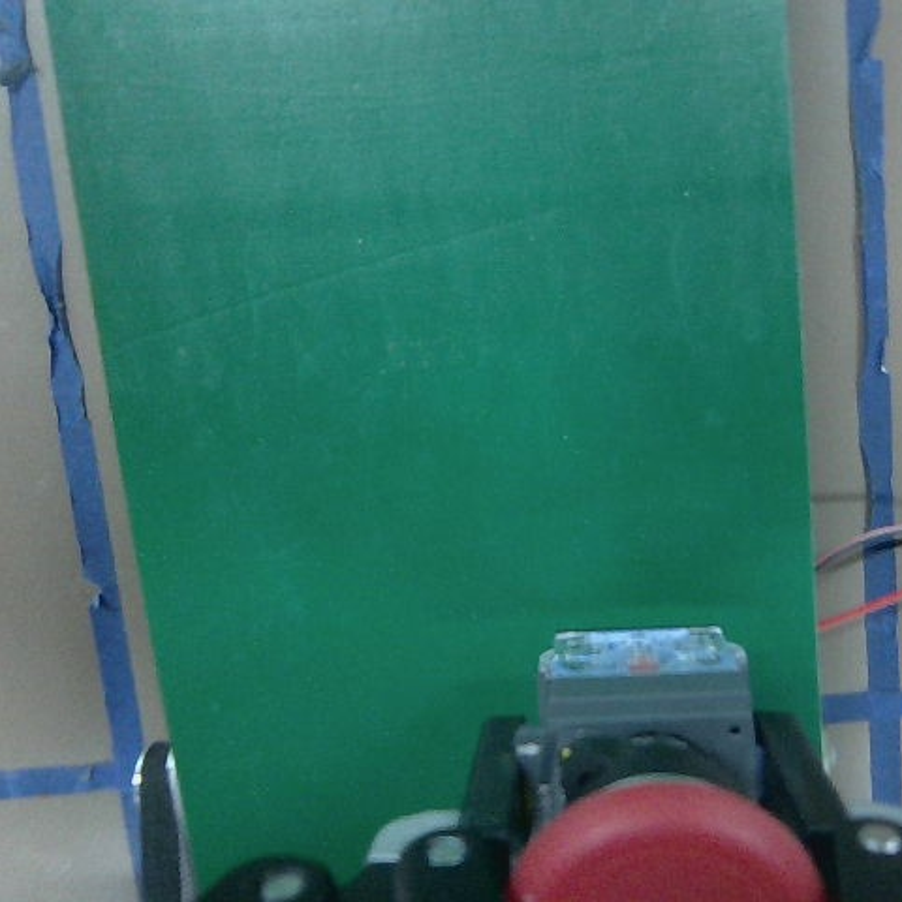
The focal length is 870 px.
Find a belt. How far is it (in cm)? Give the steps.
Pixel: (438, 376)
Endpoints: (117, 444), (804, 408)
Span in pixels = √((804 - 117)² + (444 - 408)²) = 688 px
Physical span ≈ 14.8 cm
Depth = focal length × physical span / span in pixels = 870 × 14.8 / 688 = 18.7 cm
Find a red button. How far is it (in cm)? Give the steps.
Pixel: (660, 857)
Endpoints: (532, 839), (795, 839)
Span in pixels = 795 - 532 = 263 px
Physical span ≈ 3.5 cm
Depth = focal length × physical span / span in pixels = 870 × 3.5 / 263 = 11.6 cm
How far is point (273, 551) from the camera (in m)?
0.193
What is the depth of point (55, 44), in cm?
17.4
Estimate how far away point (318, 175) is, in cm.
18.1
